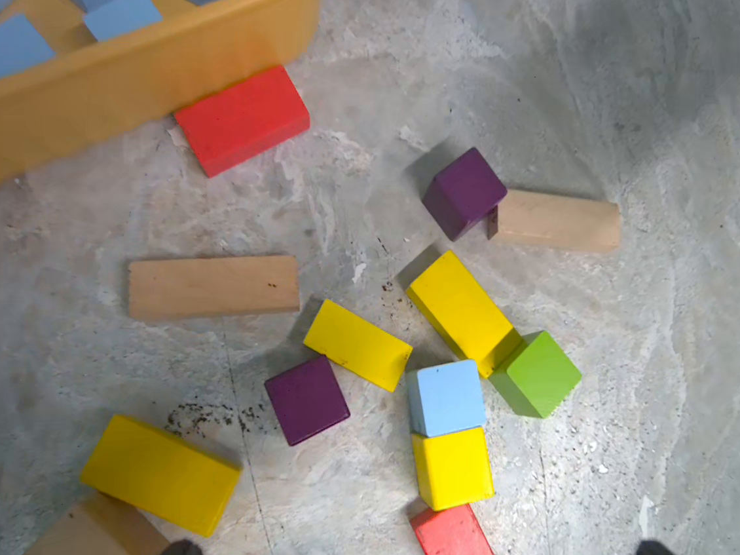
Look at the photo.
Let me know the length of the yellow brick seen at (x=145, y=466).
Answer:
6.0 cm.
